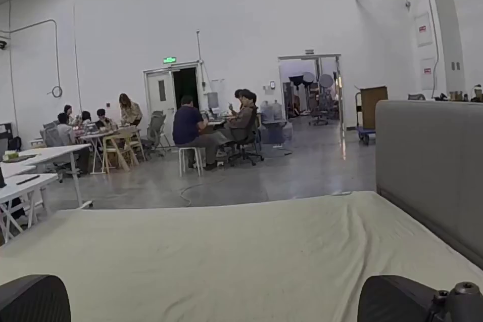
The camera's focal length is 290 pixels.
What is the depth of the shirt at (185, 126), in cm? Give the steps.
Real size: about 60.4 cm
Endpoints: (180, 145), (192, 106)
Apparent size = sqrt((192 - 180)^2 + (145 - 106)^2) = 41 px
Distance = focal length * real size / apparent size = 290 * 60.4 / 41 = 427.2 cm
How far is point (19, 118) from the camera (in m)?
7.616
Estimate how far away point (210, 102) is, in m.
7.147
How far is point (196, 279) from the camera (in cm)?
89.8
